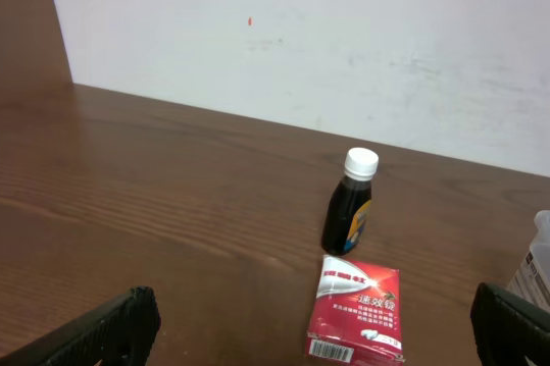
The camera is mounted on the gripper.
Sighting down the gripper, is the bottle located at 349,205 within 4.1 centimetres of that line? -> No
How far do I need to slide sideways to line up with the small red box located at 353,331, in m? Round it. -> 0.03 metres to the right to line up with the small red box located at 353,331.
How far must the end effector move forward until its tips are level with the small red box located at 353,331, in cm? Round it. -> Around 10 centimetres to go.
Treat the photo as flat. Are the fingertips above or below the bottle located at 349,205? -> The fingertips appear below the bottle located at 349,205 in the photo.
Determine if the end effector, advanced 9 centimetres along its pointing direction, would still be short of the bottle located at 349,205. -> Yes
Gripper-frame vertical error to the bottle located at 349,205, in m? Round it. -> The up/down offset of the bottle located at 349,205 from the tool axis, in the end effector's frame, is 0.09 metres down.
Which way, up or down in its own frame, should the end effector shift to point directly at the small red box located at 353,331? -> In the gripper's frame, the vertical direction toward the small red box located at 353,331 is down.
